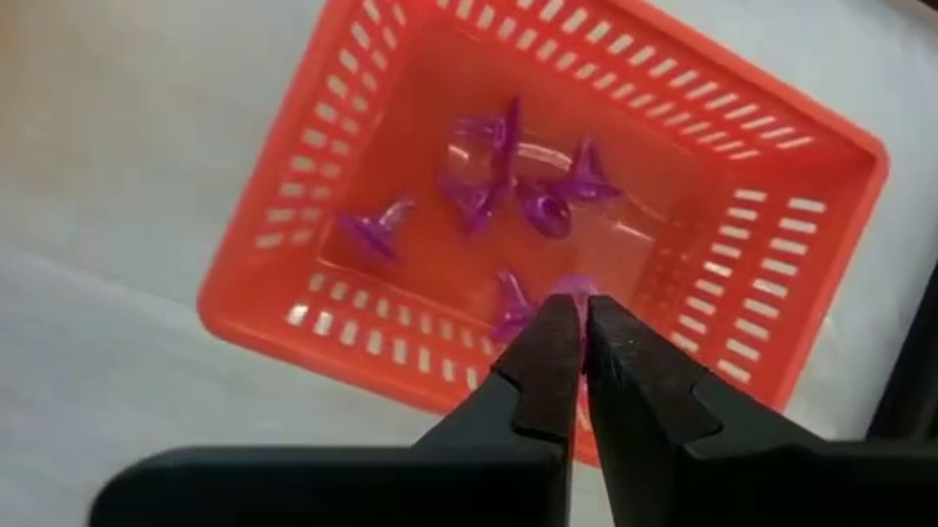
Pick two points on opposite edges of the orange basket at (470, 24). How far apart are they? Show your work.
Actual span: about 15.1 cm
Edge pixels: (285, 96), (816, 328)
Apparent span = sqrt((816 - 285)^2 + (328 - 96)^2) = 579 px
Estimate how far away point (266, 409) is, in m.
0.19
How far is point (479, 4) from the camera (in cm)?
16.9
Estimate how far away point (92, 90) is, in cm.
16.8
